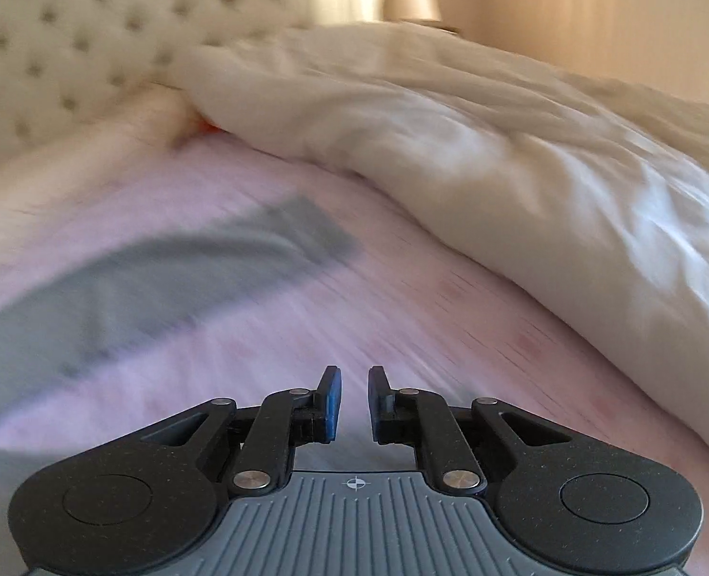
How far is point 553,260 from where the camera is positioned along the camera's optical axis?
0.239 m

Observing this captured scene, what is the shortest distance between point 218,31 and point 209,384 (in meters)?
1.098

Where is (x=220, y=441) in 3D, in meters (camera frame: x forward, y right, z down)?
(0.070, -0.030, 0.034)

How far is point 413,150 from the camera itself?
1.189 feet

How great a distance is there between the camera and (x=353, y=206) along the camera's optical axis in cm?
40.3

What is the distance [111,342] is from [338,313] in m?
0.216

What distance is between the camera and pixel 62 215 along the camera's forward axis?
49.4 cm

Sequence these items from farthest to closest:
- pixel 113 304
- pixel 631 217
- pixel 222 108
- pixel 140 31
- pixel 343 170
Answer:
pixel 140 31 → pixel 222 108 → pixel 343 170 → pixel 113 304 → pixel 631 217

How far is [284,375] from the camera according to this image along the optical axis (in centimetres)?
24.8

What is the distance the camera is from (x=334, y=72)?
656mm

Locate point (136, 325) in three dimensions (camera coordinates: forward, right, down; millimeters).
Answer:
(285, -204, 34)

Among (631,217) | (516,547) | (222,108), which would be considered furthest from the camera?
(222,108)

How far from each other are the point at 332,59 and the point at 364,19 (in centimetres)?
69.4

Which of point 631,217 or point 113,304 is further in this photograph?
point 113,304

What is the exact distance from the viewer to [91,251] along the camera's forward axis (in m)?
0.391

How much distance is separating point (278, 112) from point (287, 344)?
0.388 metres

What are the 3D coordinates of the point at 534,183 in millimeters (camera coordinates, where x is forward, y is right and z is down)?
(279, 162, -95)

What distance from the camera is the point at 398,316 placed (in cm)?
28.1

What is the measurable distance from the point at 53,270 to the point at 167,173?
0.869 feet

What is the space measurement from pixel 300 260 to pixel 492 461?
11.28 inches

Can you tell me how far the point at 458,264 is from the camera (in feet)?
1.038

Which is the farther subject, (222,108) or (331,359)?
(222,108)

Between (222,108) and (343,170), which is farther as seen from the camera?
(222,108)
